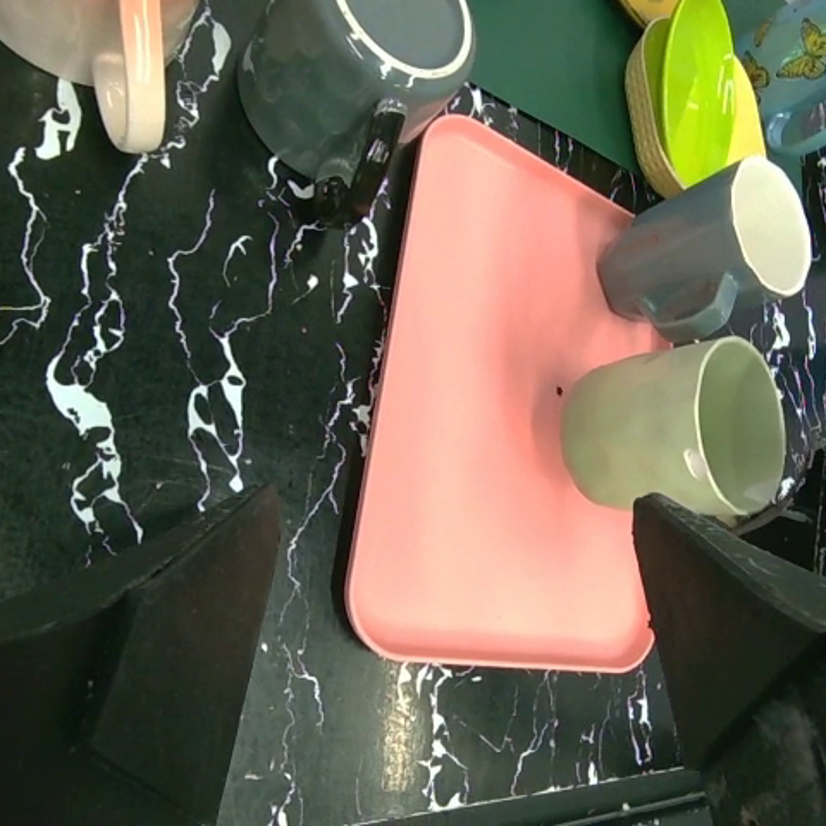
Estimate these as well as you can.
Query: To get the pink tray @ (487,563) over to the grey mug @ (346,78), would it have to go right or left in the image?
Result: left
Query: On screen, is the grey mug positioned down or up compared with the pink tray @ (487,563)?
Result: up
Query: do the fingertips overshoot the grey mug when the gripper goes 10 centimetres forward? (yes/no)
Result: no
